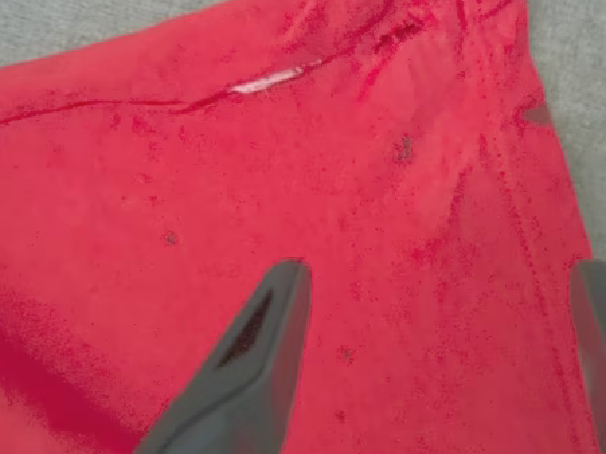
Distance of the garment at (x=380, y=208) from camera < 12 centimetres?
no
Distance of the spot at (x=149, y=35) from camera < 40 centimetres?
yes
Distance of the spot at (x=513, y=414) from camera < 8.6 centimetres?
no
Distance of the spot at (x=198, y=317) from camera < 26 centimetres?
yes
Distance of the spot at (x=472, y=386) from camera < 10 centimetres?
no
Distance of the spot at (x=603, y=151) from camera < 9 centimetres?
no
